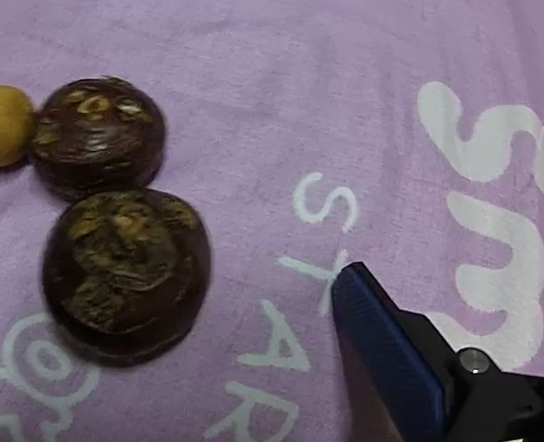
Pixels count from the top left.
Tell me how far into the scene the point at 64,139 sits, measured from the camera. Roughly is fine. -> Approx. 11 centimeters
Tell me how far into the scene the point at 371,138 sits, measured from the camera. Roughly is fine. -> Approx. 15 centimeters
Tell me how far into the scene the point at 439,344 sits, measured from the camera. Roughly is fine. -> Approx. 9 centimeters
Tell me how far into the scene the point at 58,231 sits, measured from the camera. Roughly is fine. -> Approx. 9 centimeters
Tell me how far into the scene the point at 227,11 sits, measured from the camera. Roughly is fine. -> Approx. 17 centimeters
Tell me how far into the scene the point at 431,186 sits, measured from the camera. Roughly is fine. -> Approx. 15 centimeters
